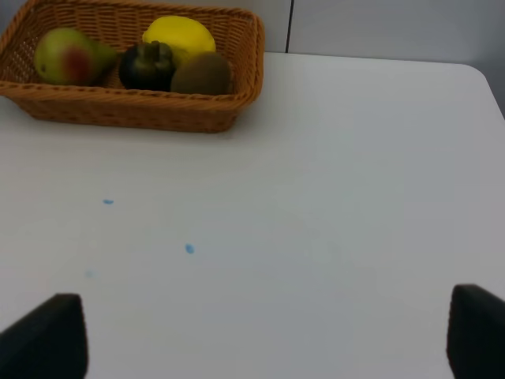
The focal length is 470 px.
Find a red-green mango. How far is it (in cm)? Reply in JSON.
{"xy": [67, 55], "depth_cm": 54.1}
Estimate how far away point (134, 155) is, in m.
0.56
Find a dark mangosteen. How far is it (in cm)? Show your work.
Location: (149, 65)
Opposite edges: (120, 63), (175, 67)
Apparent size = √((175 - 120)² + (67 - 63)²) = 55 px
Real size ≈ 6.4 cm
Distance from the camera = focal length × real size / apparent size = 470 × 6.4 / 55 = 54.7 cm
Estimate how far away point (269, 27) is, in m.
0.69
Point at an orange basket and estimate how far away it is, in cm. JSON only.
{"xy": [125, 110], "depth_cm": 54.5}
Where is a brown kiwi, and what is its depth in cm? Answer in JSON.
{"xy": [200, 74], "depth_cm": 55.5}
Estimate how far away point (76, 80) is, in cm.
55.6
